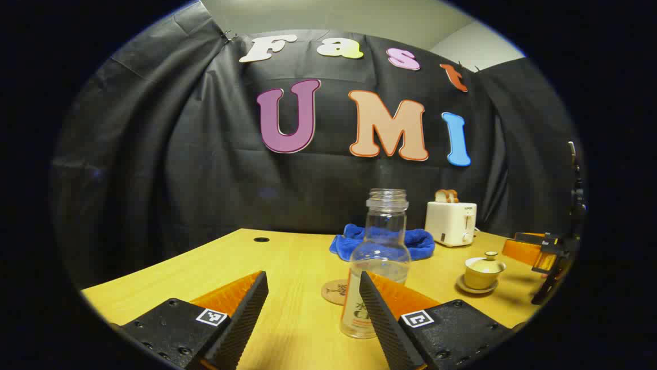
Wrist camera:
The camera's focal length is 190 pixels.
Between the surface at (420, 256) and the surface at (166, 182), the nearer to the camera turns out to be the surface at (420, 256).
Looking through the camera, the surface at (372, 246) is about 16 cm away.
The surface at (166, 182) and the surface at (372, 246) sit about 83 cm from each other.
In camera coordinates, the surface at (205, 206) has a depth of 58 cm.
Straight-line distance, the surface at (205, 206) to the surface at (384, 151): 72 cm.
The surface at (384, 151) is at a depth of 64 cm.
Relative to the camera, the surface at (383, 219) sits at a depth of 16 cm.
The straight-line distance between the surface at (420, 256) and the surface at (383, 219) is 31 cm.
